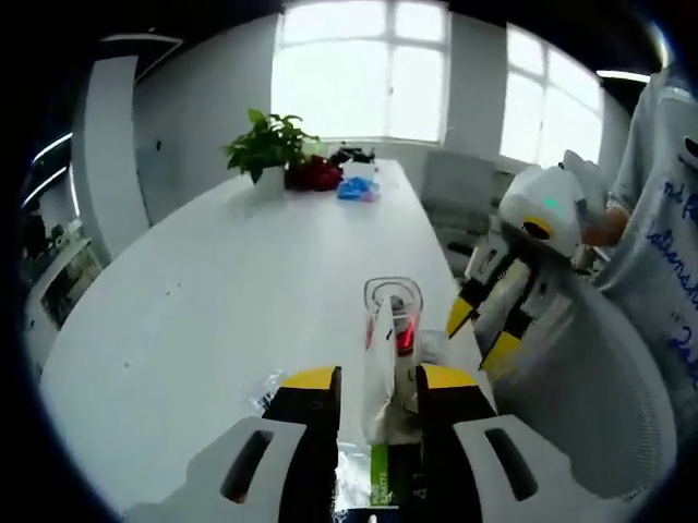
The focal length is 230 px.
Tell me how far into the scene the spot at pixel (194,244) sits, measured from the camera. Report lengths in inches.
21.0 inches
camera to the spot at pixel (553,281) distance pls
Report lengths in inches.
6.1 inches
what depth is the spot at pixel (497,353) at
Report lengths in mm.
177 millimetres
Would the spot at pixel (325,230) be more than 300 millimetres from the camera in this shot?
yes
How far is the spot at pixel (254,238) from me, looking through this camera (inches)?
22.0 inches
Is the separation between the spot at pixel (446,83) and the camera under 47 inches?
no
